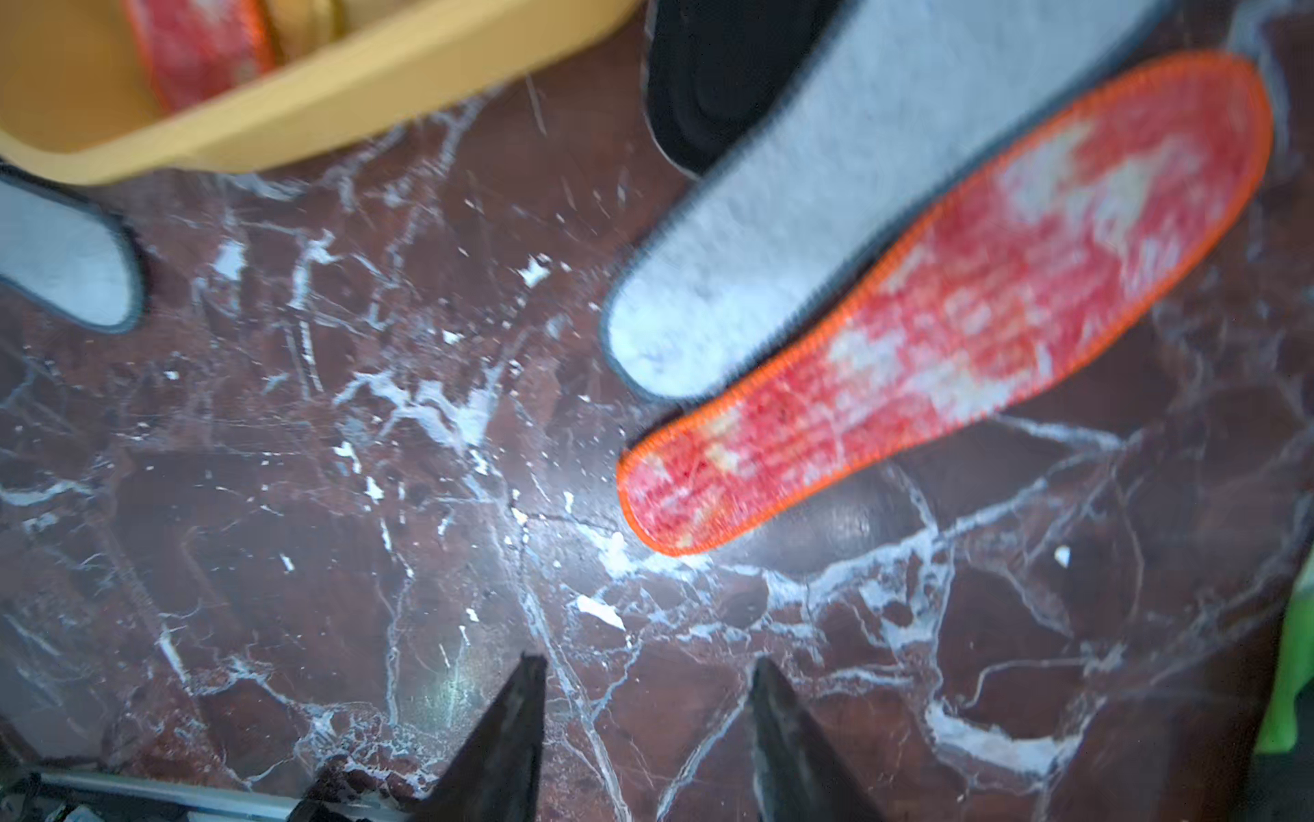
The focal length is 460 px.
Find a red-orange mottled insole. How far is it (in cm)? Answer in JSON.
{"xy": [1037, 261], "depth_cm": 15.6}
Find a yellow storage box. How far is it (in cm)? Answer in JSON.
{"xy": [317, 101], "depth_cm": 12.5}
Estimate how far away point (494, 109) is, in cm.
18.4
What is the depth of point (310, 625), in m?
0.281
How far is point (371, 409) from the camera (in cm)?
23.2
